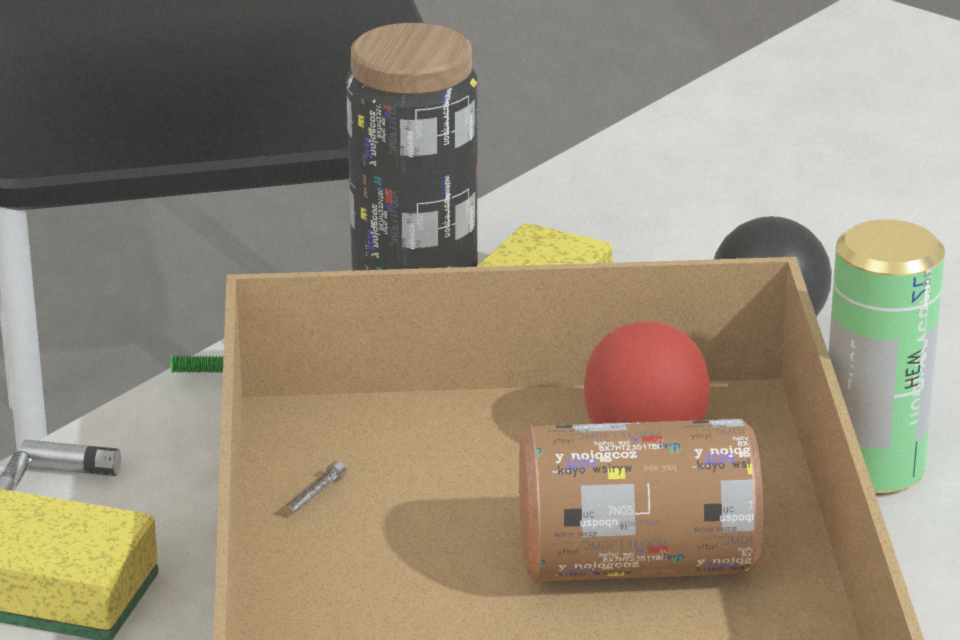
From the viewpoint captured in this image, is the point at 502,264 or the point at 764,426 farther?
the point at 502,264

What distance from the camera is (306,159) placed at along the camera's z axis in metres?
2.407

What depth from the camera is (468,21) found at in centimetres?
378.8

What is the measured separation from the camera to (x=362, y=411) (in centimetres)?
147.6

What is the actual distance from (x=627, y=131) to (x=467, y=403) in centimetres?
35.0

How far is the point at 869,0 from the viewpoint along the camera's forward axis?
77.00 inches

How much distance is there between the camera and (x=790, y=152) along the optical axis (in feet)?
5.737

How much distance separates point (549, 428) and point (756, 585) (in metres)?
0.126

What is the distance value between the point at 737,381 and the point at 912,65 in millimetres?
439

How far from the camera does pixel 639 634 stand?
4.276 ft

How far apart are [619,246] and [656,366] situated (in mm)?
253

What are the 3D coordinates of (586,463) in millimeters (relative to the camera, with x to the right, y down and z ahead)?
(50, 67, 1303)

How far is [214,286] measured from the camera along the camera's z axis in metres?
3.148

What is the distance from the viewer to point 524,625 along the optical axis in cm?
131.0

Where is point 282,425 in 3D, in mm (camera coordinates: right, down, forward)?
(-104, 55, 1464)

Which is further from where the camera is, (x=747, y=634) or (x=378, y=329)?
(x=378, y=329)

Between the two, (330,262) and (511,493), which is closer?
(511,493)
